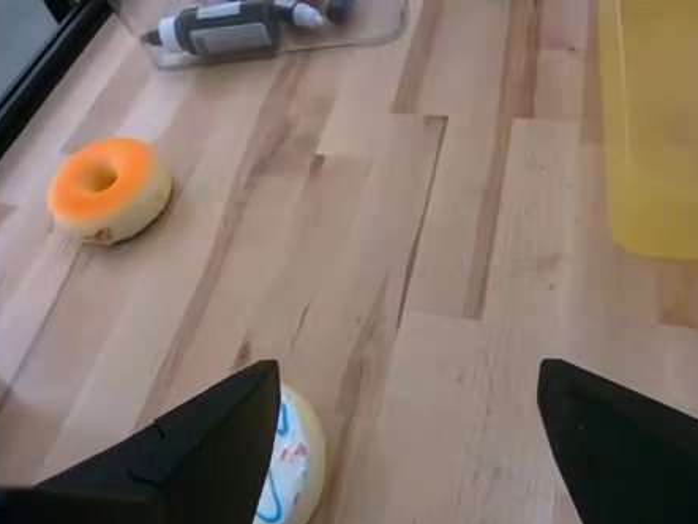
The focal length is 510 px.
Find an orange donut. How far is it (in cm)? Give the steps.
Position in the image: (109, 194)
Edges: (59, 224), (159, 158)
Size in the image = sqrt((159 - 59)^2 + (224 - 158)^2) = 120 px
True size: about 7.8 cm
Distance from the camera = focal length * true size / size in the image = 510 * 7.8 / 120 = 33.1 cm
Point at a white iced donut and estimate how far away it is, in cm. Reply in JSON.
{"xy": [291, 491], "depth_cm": 22.0}
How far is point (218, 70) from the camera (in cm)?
43.1
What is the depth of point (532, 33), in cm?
38.7
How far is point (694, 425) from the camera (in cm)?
7.4
